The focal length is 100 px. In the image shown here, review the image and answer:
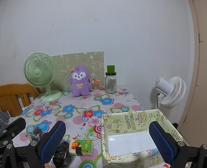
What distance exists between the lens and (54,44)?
670 mm

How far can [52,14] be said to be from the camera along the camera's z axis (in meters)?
0.584

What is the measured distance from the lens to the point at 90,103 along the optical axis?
22.47 inches

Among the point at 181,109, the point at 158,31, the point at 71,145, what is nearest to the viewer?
the point at 71,145

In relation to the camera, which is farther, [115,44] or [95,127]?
[115,44]

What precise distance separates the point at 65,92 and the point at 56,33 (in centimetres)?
47.3

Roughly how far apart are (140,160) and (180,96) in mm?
665

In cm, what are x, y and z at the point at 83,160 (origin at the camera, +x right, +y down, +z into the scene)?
(-6.0, 21.9, 22.8)

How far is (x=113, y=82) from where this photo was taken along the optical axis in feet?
2.187

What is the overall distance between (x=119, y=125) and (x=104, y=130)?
78 millimetres

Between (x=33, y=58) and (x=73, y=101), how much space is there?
372 mm

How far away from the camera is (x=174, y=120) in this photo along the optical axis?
1081mm

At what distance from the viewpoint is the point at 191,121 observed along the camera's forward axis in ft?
2.760

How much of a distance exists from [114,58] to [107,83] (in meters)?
0.219

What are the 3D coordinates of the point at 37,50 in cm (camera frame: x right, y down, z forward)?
(-52.7, -28.0, 65.9)

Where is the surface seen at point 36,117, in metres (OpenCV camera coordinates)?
(-0.356, 0.167, 0.424)

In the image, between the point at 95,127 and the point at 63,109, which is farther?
the point at 63,109

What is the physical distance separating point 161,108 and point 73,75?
96.3cm

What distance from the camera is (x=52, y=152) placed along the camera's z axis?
0.216 ft

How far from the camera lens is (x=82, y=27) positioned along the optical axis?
66.0 centimetres

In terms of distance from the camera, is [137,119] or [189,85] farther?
[189,85]

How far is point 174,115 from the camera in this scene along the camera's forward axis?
41.12 inches

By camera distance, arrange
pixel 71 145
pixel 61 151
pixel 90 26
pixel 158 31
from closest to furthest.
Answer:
pixel 61 151
pixel 71 145
pixel 90 26
pixel 158 31
